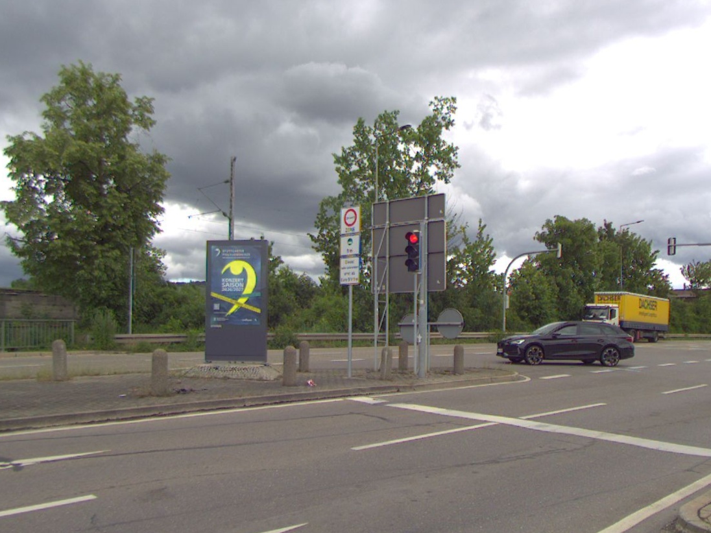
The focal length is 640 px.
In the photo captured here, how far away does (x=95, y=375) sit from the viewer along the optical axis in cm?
1239

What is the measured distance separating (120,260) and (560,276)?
39.2 m

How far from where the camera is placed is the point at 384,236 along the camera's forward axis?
668 inches

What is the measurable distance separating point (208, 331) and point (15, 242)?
13454 mm

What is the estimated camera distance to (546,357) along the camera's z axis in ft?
69.2

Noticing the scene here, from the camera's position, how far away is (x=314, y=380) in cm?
1216

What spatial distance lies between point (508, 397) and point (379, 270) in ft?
20.8

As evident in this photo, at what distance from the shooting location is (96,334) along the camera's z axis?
71.3 ft

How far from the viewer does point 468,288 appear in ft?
150

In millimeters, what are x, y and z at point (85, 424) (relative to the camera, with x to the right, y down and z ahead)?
(-3430, 1926, 7998)

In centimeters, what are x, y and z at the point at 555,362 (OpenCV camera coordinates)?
(638, 292, 2018)

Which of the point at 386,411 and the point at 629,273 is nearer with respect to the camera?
the point at 386,411

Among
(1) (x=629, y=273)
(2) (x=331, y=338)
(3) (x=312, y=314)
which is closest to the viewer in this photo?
(2) (x=331, y=338)

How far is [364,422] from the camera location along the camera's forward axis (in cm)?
860

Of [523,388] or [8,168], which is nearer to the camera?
[523,388]

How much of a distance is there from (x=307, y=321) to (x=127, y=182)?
12443 mm

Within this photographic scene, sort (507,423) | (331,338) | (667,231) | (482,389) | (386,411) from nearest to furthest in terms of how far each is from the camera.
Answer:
(507,423) < (386,411) < (482,389) < (331,338) < (667,231)

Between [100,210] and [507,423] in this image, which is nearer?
[507,423]

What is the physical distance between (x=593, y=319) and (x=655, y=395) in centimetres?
4118

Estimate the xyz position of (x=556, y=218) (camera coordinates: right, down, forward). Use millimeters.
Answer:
(16790, -3766, 53718)

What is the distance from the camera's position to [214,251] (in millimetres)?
14414

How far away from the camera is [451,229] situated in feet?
140

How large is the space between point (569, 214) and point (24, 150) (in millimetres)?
45405
